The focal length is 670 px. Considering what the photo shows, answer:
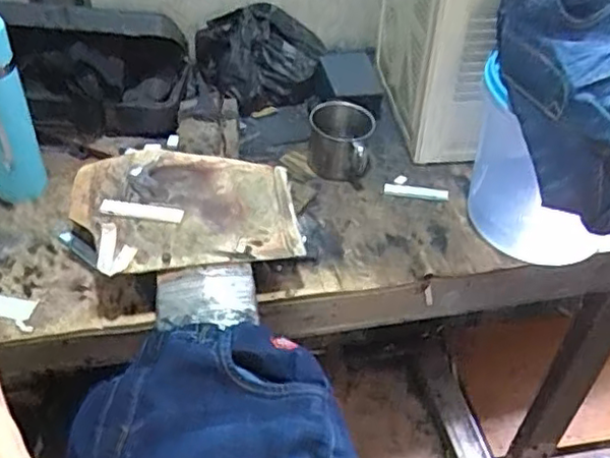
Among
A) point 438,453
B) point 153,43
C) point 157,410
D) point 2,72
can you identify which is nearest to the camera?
point 157,410

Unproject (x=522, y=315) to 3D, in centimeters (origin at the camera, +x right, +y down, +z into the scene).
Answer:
(49.0, 19.4, 150.3)

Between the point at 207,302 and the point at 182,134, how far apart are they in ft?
0.983

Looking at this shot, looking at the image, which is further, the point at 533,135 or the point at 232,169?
the point at 232,169

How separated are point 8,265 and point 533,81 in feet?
1.946

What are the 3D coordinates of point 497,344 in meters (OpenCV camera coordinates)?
(0.438, 0.262, 1.514)

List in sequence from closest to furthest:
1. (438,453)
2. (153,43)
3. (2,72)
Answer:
(2,72) < (153,43) < (438,453)

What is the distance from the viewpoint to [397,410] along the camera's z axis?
153.8cm

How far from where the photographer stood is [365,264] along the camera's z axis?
0.756 metres

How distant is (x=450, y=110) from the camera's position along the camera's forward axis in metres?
0.863

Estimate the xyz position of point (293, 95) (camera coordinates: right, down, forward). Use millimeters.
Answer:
(-16, -187, 933)

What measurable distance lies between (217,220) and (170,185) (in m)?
0.070

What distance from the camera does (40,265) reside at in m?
0.746

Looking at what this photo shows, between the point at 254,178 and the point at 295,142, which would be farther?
the point at 295,142

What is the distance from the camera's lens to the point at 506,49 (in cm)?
68.3

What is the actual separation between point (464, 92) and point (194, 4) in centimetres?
44.1

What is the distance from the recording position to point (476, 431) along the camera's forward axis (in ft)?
4.847

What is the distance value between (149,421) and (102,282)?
0.243 m

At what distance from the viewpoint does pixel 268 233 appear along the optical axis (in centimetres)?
72.1

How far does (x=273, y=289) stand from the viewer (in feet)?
2.405

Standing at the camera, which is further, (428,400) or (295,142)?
(428,400)

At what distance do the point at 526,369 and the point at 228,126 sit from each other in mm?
961

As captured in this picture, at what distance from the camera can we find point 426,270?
0.759m
